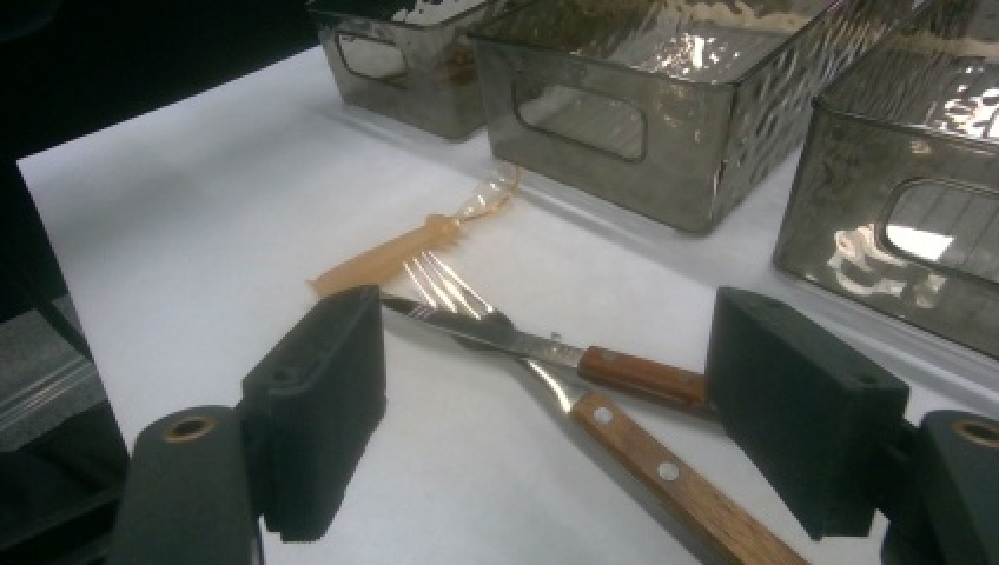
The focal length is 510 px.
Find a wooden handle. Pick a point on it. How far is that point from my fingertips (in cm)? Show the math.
Where the fingertips would meet: pixel (539, 312), depth ≈ 11.2 cm
Wooden handle: pixel (729, 530), depth ≈ 14.3 cm
Forward = object depth − fingertip depth = 14.3 − 11.2 = 3.1 cm
Right of the fingertips ≈ 5.6 cm
Down from the fingertips ≈ 6.3 cm
Total distance = √(forward² + right² + down²) = √(3.1² + 5.6² + 6.3²) = 9.0 cm
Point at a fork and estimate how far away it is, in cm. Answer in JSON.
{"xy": [705, 512], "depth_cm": 14.7}
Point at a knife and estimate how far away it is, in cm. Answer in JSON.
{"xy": [670, 384], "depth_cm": 18.1}
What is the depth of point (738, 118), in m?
0.211
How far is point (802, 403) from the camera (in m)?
0.076
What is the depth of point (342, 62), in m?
0.389
